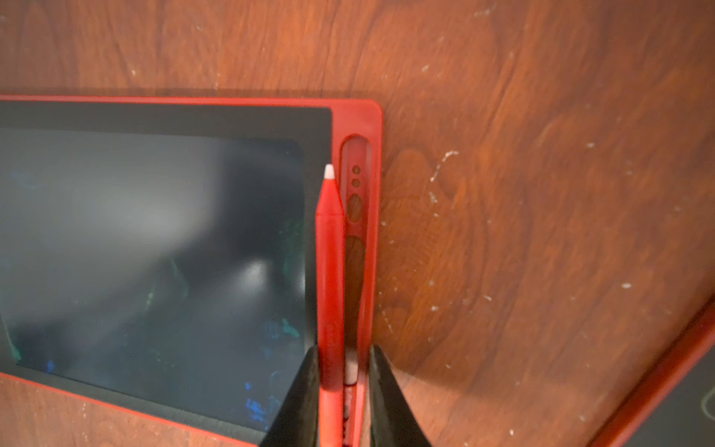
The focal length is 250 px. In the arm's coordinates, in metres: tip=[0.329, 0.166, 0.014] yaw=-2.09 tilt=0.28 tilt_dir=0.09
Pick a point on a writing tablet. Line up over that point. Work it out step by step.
Writing tablet: pixel (155, 231)
Where the gripper would land: (350, 363)
Gap right in the image ≈ -0.076 m
Gap up in the image ≈ 0.045 m
Image right, in the arm's axes = (cos(yaw), sin(yaw)) = (cos(-2.09), sin(-2.09)) = (-0.496, -0.868)
Image up, in the arm's axes = (-sin(yaw), cos(yaw)) = (0.868, -0.496)
Move = gap right × image right + gap up × image up = -0.076 × (-0.496, -0.868) + 0.045 × (0.868, -0.496) = (0.077, 0.044) m
Target = tip + move = (0.329, 0.166) + (0.077, 0.044) = (0.406, 0.210) m
Length of the move = √(0.077² + 0.044²) = 0.089 m
Lined up before the move (within 0.02 m)? 0.089 ≥ 0.02, so no
